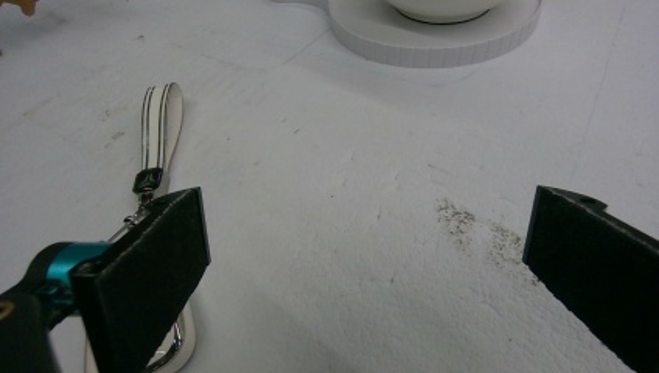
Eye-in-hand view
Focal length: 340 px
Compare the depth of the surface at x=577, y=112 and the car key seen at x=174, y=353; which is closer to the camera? The car key seen at x=174, y=353.
